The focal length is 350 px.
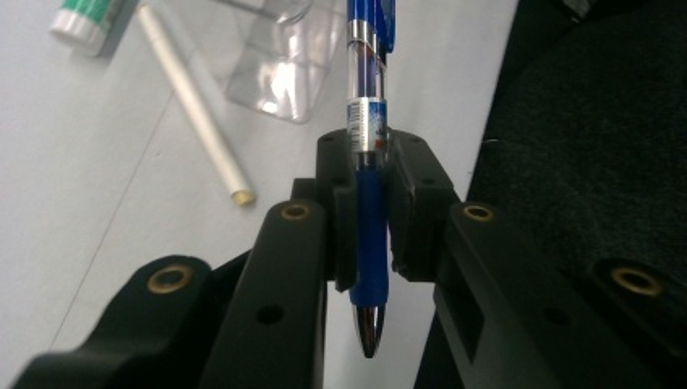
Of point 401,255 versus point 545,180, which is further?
point 545,180

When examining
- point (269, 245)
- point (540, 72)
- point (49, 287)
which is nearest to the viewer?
point (269, 245)

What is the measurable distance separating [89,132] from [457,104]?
0.775 feet

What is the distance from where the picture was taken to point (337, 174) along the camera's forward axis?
0.08 meters

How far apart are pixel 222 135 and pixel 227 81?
0.112ft

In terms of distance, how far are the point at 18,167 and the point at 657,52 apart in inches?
16.78

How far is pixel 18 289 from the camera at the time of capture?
19.7 cm

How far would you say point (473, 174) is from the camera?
9.54 inches

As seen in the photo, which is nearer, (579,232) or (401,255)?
(401,255)

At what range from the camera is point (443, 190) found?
7.3 cm

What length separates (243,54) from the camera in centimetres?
16.6

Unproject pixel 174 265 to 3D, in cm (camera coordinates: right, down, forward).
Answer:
(-2.9, 1.2, 6.1)

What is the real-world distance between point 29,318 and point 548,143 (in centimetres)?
33.9

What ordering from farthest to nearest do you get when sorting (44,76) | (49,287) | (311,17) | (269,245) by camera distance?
(44,76)
(49,287)
(311,17)
(269,245)

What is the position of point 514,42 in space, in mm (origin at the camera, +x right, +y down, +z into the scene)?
(142, -124, 286)

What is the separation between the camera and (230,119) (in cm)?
22.3

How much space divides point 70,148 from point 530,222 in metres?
0.30

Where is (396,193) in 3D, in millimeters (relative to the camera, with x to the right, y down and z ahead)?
(13, 0, 83)

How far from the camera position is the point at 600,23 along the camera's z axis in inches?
11.33

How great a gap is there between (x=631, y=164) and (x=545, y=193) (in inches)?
2.59

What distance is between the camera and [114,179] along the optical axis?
0.21 m

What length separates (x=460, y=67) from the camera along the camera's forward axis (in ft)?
0.79

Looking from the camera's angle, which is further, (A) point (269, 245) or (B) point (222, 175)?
(B) point (222, 175)
